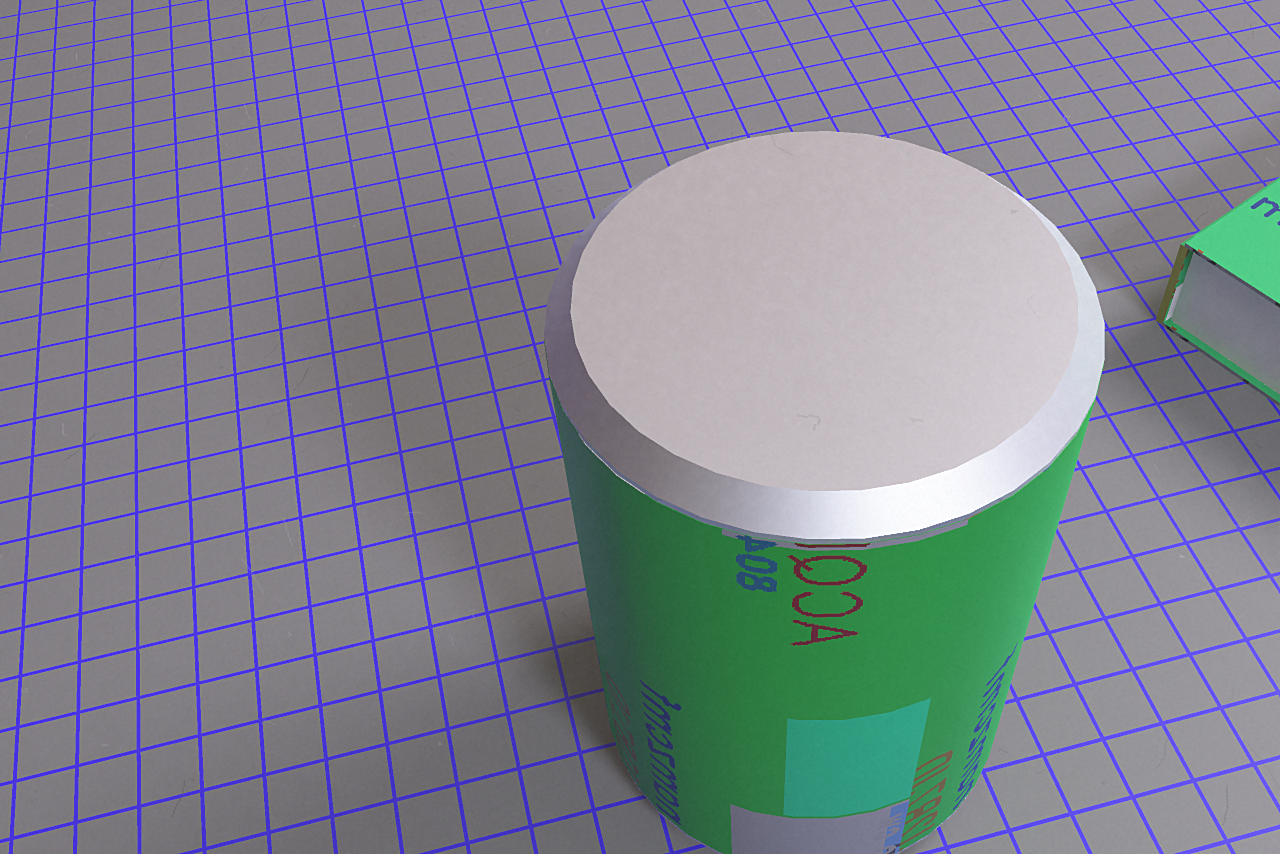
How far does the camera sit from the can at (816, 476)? 16.0 cm.
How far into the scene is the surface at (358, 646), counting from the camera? 27.7 cm.
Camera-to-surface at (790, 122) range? 37.5 cm.
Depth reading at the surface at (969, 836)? 24.4 cm.
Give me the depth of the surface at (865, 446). 16.2 cm.
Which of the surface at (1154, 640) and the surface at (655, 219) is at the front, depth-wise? The surface at (655, 219).
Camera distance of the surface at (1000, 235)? 18.4 cm.
